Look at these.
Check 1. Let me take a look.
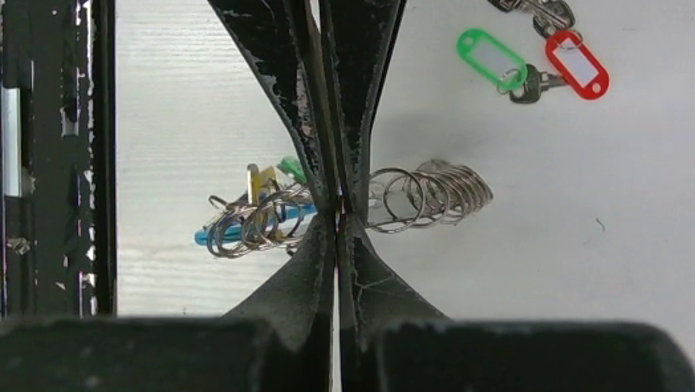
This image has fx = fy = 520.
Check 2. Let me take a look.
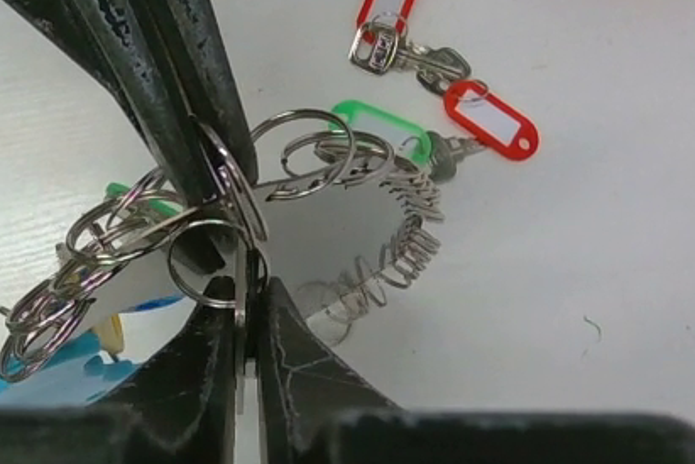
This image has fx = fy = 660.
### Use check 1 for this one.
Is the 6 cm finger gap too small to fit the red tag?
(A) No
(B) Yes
A

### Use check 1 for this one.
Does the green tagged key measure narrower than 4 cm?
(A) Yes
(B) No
A

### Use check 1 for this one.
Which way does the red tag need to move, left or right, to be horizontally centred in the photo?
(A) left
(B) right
A

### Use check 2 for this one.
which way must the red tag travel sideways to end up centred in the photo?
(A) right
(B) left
B

